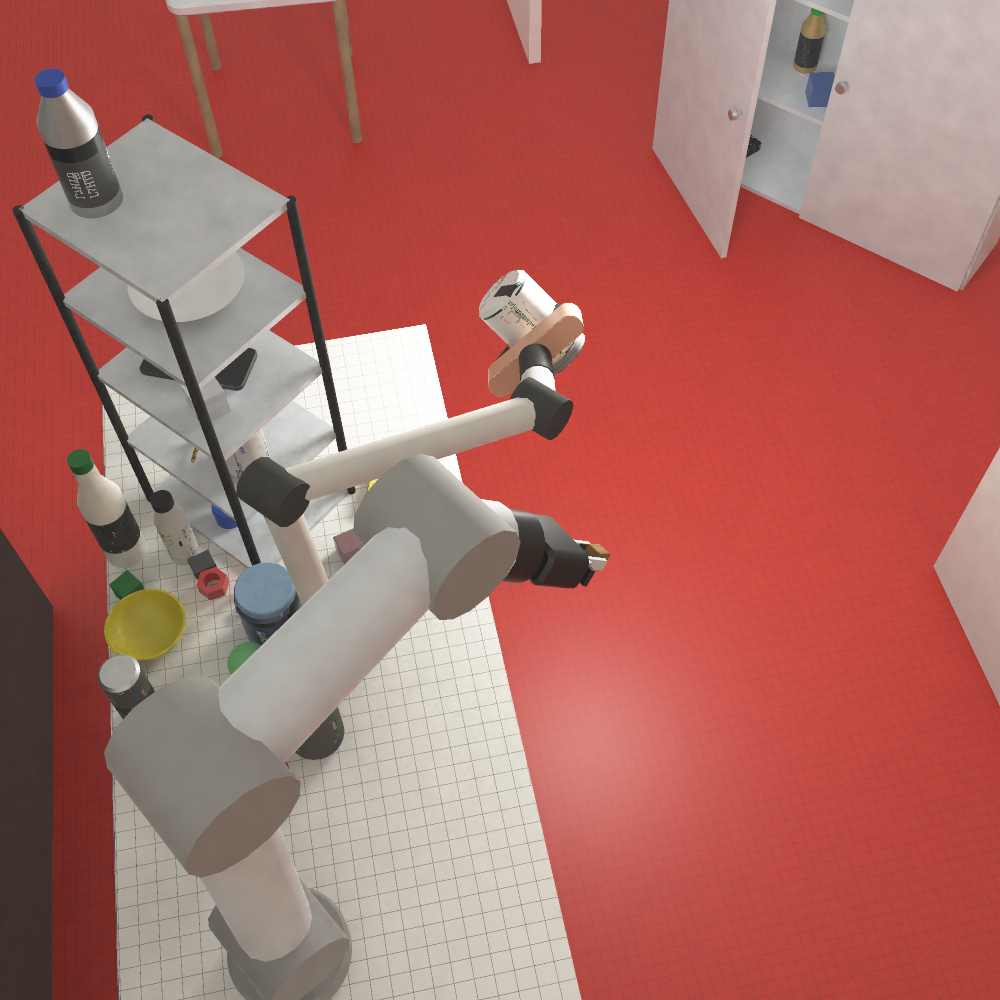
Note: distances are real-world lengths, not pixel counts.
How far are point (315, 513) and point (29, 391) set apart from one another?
134.7cm

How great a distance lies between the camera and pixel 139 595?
1.686 metres

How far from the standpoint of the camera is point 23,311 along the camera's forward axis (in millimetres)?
2947

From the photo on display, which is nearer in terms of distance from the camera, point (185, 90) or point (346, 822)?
point (346, 822)

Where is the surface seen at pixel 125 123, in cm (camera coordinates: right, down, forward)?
(-104.2, -104.8, 333.6)

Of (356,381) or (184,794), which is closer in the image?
(184,794)

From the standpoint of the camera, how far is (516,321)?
61.52 inches

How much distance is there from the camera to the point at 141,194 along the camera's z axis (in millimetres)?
1342

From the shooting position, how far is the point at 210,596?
5.581 ft

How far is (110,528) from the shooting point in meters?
1.656

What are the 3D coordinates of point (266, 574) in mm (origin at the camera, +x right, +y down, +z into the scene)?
(-312, 100, 1602)

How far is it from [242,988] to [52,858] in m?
0.964

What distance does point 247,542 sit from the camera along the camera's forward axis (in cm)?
163.2

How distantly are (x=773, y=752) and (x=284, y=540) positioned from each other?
1.300 meters

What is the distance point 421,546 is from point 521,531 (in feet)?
0.416

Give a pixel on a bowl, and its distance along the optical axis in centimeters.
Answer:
[145,624], 168.5 centimeters

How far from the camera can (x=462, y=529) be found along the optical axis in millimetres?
1090

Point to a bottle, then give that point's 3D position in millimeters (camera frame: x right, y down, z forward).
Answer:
(107, 513), at (-534, 18, 1630)

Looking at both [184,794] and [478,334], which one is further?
[478,334]
